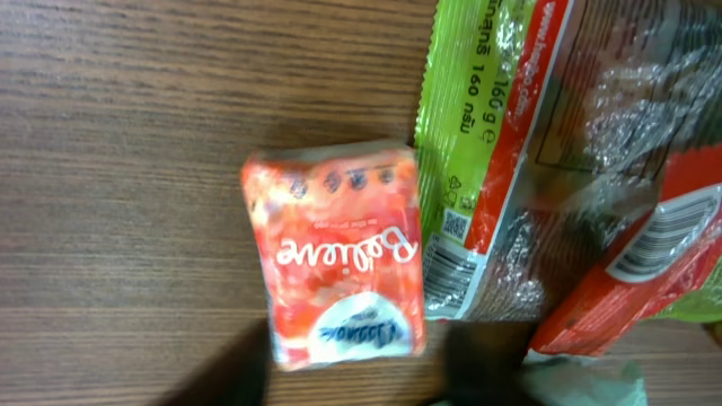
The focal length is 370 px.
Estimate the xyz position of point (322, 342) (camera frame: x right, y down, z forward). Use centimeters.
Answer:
(-1.1, 4.2, 11.0)

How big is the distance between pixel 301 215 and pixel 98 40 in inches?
3.16

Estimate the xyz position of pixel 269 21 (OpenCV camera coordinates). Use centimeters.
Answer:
(-2.7, -5.5, 11.2)

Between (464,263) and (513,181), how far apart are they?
0.035 metres

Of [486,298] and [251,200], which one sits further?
[486,298]

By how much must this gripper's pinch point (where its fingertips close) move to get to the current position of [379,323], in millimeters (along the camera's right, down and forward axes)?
(7, 2, 17)

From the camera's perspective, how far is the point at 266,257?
0.106 metres

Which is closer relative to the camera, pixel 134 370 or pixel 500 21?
pixel 500 21

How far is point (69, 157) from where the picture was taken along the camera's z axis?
120 millimetres

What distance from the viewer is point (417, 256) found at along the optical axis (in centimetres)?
11.3

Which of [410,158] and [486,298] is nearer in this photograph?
[410,158]

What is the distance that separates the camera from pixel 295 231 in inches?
4.12

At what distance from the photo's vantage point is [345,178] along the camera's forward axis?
105 millimetres

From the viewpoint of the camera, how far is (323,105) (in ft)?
0.407

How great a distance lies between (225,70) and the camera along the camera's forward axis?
116 millimetres

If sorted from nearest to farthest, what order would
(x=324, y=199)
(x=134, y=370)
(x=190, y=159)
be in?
1. (x=324, y=199)
2. (x=190, y=159)
3. (x=134, y=370)

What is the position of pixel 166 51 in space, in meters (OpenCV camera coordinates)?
(-0.059, -0.046, 0.111)

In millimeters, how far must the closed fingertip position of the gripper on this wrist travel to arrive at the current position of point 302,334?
22

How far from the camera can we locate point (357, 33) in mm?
116

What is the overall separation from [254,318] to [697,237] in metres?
0.149

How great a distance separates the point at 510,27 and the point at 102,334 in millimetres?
189

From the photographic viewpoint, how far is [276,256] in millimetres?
105

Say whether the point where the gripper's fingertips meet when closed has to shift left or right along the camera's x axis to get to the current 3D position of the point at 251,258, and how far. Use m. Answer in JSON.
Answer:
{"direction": "left", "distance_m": 0.042}

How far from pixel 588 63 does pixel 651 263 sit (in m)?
0.058

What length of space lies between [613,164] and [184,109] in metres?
0.138

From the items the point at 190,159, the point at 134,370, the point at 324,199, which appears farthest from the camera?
the point at 134,370

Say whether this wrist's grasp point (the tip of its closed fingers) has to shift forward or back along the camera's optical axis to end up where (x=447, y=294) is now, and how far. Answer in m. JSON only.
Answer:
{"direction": "forward", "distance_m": 0.045}
